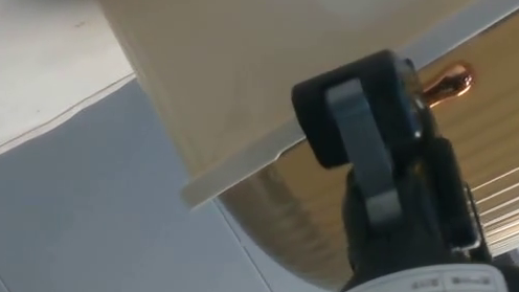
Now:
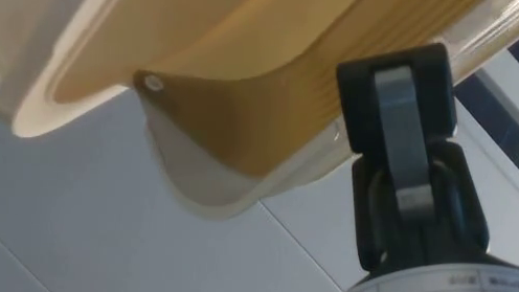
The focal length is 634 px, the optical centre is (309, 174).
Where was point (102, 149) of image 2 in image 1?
[113, 190]
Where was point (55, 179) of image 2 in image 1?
[61, 212]
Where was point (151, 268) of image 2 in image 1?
out of view
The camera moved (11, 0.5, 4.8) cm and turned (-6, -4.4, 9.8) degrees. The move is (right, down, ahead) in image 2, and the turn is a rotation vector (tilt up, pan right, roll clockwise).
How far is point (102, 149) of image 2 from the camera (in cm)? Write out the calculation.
In image 1: (113, 190)
Lens distortion: small
With the camera's turn undone = (113, 190) rotated by (6, 4.4, -9.8) degrees = (165, 153)
Parallax in x = 165 - 102 = 63 px
Pixels from centre = 165 - 309 = -144 px
Depth = (focal length · move right - pixels from centre · move ahead) / parallax = (634 · 11 - (-144) · 4.8) / 63 = (6974 - (-691.2)) / 63 = 7665.2 / 63 = 121.7 cm
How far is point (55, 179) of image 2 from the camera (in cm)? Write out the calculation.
In image 1: (61, 212)
Lens distortion: small
With the camera's turn undone = (61, 212) rotated by (6, 4.4, -9.8) degrees = (120, 182)
Parallax in x = 120 - 55 = 65 px
Pixels from centre = 120 - 309 = -189 px
Depth = (focal length · move right - pixels from centre · move ahead) / parallax = (634 · 11 - (-189) · 4.8) / 65 = (6974 - (-907.2)) / 65 = 7881.2 / 65 = 121.2 cm
